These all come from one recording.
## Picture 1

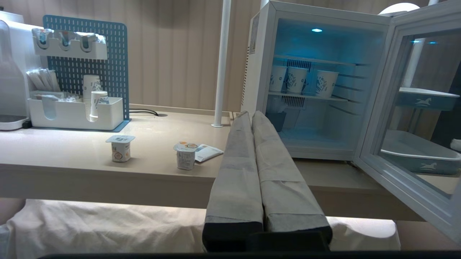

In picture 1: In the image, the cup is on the right.
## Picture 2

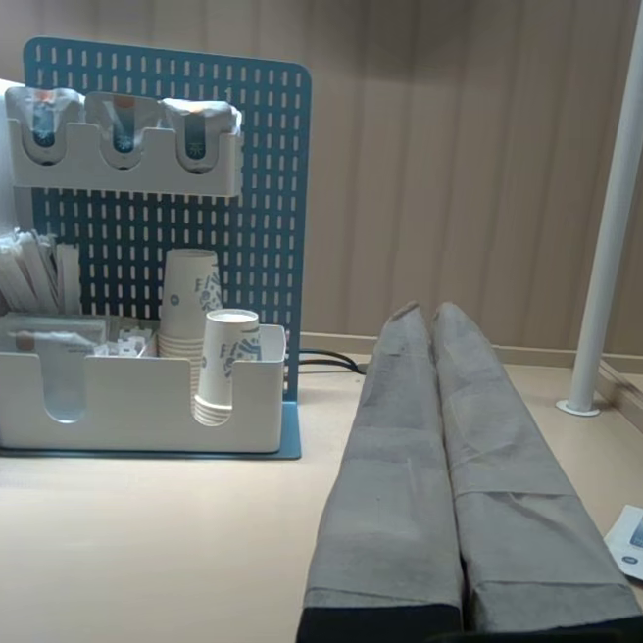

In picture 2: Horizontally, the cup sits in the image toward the left.
